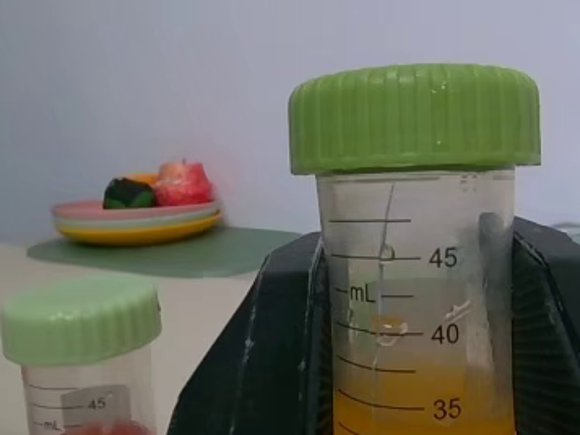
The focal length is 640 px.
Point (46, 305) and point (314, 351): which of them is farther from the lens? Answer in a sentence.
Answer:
It's point (46, 305).
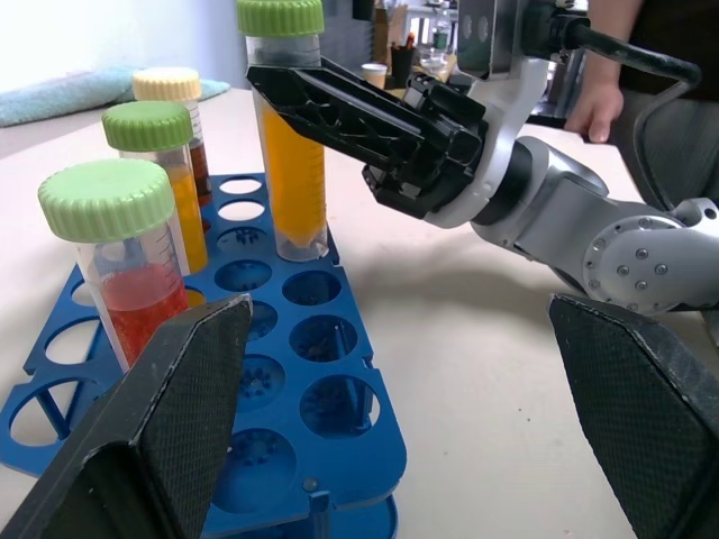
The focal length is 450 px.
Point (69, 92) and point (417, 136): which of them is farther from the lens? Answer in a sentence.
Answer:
It's point (69, 92).
